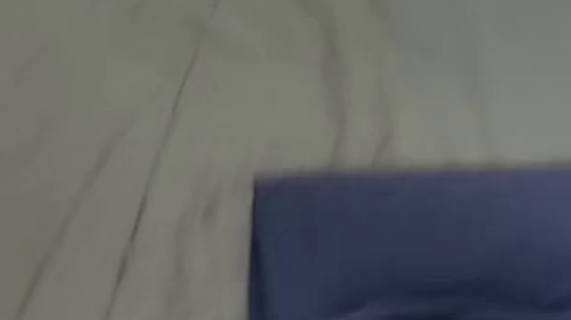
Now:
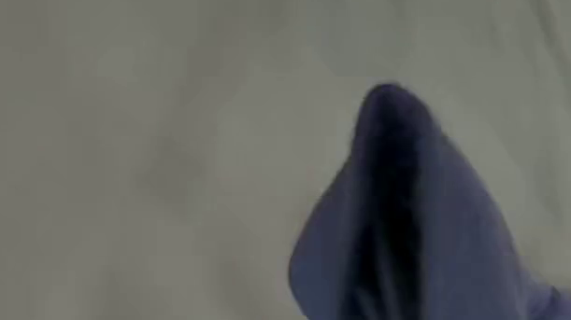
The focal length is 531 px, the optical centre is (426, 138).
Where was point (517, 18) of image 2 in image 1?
out of view
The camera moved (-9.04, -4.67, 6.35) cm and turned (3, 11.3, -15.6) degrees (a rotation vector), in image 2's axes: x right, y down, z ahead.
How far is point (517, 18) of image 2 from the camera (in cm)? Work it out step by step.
Same point in image 1: out of view, so can't triangulate
Depth by eye ~ 26.6 cm
